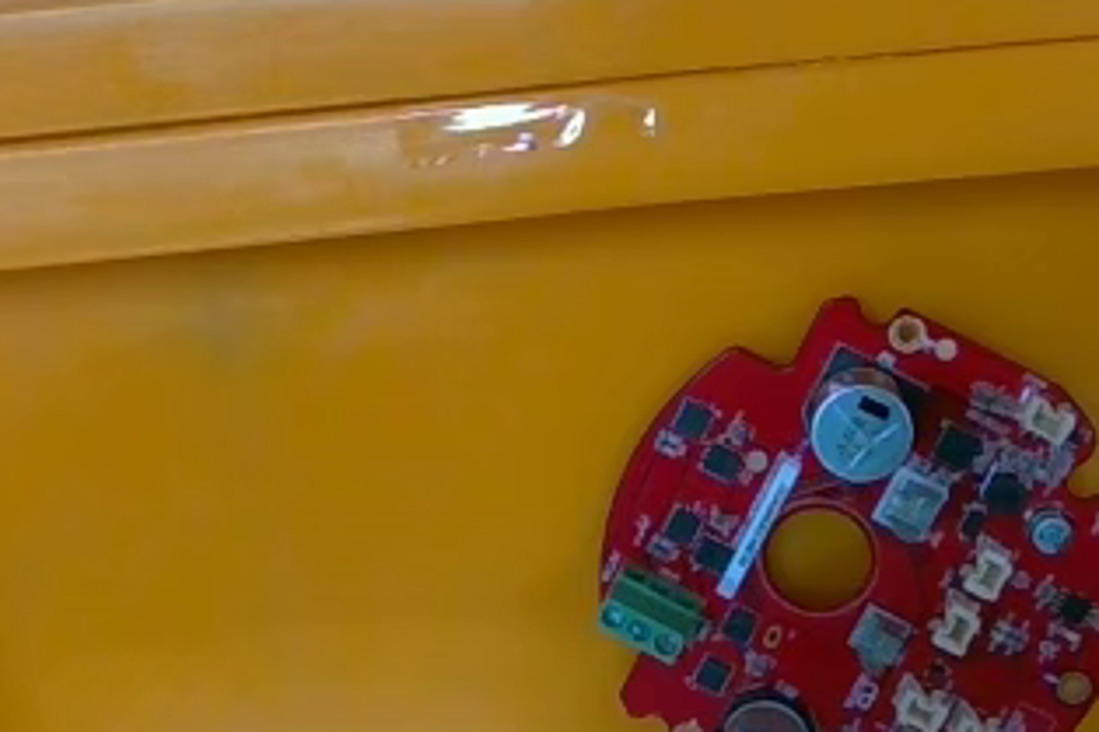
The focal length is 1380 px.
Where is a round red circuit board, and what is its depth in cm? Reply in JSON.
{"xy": [981, 614], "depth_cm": 23.7}
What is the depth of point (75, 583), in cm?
25.1
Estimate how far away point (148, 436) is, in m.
0.243
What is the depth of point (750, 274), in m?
0.234
